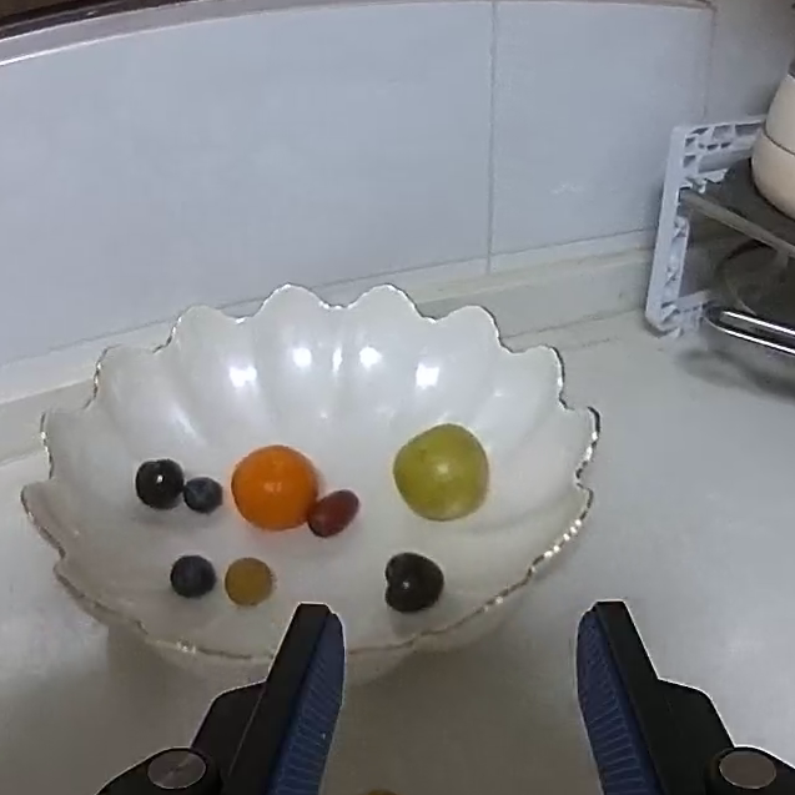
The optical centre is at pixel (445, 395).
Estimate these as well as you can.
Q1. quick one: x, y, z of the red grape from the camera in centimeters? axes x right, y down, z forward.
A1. (-6.4, 5.0, 38.9)

